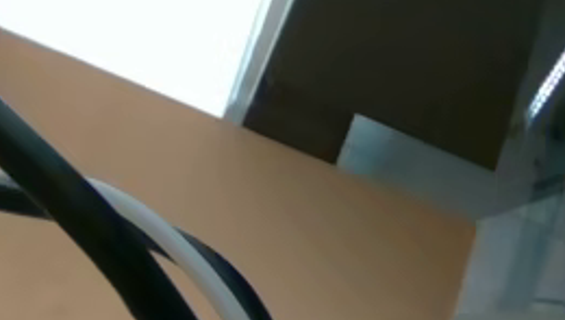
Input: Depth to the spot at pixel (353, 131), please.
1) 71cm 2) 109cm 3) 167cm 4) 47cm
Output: 2)
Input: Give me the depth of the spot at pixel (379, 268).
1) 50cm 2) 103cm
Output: 2)
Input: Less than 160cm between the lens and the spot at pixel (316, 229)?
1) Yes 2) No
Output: 1)
